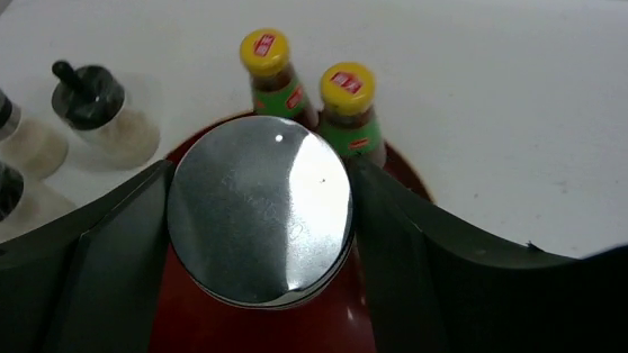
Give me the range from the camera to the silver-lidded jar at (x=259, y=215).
Around 13.0 cm
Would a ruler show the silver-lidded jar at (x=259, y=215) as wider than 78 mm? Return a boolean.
False
